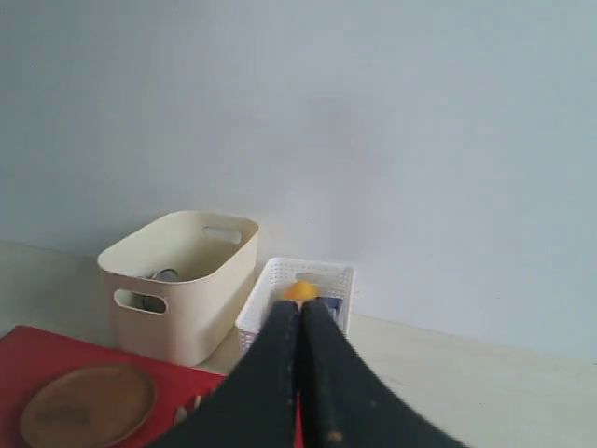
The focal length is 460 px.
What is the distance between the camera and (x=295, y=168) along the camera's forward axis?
29.28 inches

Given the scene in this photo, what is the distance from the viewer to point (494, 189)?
2.131ft

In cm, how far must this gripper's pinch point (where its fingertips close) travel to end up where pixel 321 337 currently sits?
2.7

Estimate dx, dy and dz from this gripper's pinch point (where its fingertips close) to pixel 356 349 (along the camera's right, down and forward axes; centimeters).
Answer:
(9.1, 18.5, 58.2)

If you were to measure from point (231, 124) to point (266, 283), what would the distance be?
26.6 cm

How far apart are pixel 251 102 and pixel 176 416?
1.503 feet

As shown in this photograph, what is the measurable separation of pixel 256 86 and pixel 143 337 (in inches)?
15.93

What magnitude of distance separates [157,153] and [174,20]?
229 mm

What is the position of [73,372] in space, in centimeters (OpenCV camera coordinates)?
(-29.5, 22.1, 61.4)

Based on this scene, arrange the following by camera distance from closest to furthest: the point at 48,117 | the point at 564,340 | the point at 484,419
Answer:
the point at 484,419 < the point at 564,340 < the point at 48,117

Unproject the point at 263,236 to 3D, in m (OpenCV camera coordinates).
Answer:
(-0.058, 0.054, 0.809)

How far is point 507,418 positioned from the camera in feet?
1.909

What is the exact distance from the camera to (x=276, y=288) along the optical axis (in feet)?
2.604

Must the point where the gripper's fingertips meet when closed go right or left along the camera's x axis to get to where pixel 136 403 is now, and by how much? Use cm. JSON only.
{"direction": "left", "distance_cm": 19.9}

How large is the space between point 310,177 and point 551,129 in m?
0.342

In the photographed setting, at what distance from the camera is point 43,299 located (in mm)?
810

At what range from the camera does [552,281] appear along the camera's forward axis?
666 mm

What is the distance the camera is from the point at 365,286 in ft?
2.533

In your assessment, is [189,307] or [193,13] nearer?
[189,307]

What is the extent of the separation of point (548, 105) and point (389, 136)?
8.05 inches

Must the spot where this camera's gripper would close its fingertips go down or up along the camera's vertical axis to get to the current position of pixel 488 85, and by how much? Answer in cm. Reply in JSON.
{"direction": "up", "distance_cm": 19.1}

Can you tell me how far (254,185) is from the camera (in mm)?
780

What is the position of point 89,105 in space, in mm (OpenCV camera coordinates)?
(-376, -183, 841)

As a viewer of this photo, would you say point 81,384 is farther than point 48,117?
No

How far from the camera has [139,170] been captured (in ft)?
2.797

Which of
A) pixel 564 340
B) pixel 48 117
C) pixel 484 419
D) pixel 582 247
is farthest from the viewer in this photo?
pixel 48 117

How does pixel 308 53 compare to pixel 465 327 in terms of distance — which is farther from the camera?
pixel 465 327
